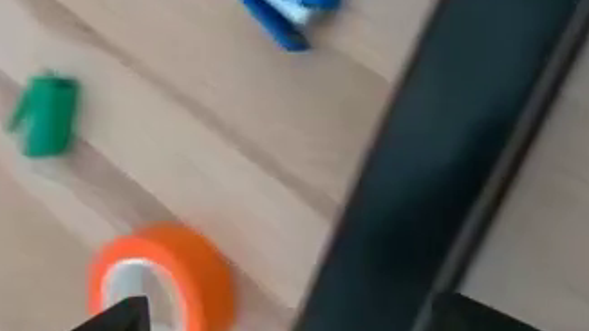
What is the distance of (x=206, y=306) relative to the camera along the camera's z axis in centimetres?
22.0

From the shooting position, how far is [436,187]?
14.4 centimetres

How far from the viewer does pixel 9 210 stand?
294 mm

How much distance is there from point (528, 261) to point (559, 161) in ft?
0.103

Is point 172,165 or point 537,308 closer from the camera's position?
point 537,308

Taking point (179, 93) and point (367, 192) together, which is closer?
point (367, 192)

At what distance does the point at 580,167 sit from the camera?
17.7 centimetres

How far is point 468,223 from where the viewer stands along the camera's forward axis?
144 mm

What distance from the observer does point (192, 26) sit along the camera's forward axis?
228mm

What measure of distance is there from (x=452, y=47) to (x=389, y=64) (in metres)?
0.054

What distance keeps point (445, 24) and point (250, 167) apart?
0.336 feet

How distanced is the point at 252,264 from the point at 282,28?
0.300 feet

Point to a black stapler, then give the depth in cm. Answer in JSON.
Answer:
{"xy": [483, 123], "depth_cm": 14.1}

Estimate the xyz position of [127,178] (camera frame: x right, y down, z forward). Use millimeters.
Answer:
(-74, 6, 254)

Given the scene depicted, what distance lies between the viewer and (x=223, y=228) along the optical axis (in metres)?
0.235

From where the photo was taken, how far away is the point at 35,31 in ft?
0.873

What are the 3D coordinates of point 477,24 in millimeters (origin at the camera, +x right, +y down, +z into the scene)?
(41, -32, 142)

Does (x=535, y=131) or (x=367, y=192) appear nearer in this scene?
(x=367, y=192)
